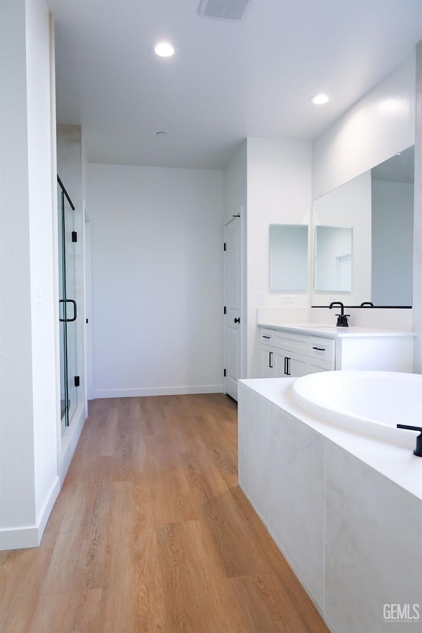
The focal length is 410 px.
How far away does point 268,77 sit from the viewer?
9.16ft

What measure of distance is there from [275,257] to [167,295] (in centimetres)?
139

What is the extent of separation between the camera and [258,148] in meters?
3.83

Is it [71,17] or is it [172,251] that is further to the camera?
[172,251]

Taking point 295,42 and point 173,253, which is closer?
point 295,42

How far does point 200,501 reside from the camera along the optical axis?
6.88 ft

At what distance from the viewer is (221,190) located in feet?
15.7

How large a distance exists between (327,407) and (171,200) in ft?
12.2

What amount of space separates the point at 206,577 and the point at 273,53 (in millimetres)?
2777

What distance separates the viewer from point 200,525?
1867mm

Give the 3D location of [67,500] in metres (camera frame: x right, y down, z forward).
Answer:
(-0.74, 0.95, 2.12)

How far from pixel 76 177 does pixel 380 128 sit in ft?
7.77

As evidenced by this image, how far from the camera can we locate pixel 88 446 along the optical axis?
2.99 meters

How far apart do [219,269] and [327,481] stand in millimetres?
3725

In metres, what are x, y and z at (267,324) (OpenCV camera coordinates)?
(0.51, 0.07, 3.74)

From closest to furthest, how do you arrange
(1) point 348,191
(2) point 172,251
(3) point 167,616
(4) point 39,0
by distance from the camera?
(3) point 167,616 → (4) point 39,0 → (1) point 348,191 → (2) point 172,251

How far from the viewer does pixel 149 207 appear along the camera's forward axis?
463 centimetres

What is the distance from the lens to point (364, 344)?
8.17ft

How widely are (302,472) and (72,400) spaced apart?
7.74 ft

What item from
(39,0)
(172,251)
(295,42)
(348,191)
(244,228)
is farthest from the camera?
(172,251)

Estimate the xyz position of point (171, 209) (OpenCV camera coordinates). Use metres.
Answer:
(-0.45, -1.22, 4.68)

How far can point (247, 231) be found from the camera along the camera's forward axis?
12.7 feet

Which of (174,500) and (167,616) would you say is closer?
(167,616)
